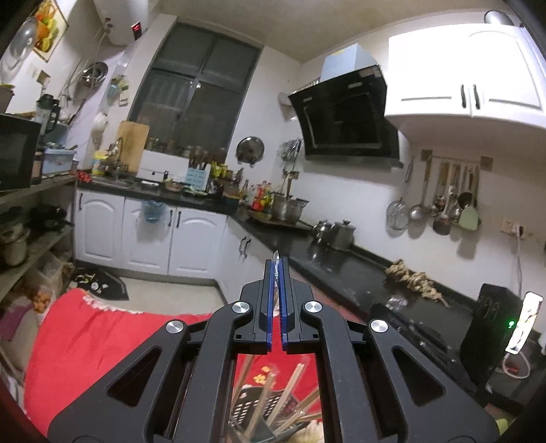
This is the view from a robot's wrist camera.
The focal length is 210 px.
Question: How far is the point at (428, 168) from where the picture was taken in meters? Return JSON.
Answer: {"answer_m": 0.87}

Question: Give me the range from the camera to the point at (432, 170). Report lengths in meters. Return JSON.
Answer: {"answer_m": 0.85}

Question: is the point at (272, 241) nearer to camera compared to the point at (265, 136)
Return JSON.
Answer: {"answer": true}

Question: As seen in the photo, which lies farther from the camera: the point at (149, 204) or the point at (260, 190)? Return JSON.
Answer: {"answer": "point at (260, 190)"}

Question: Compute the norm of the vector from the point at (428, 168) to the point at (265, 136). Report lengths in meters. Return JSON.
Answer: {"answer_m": 1.72}

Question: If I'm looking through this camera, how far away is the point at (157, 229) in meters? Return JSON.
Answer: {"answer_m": 1.41}

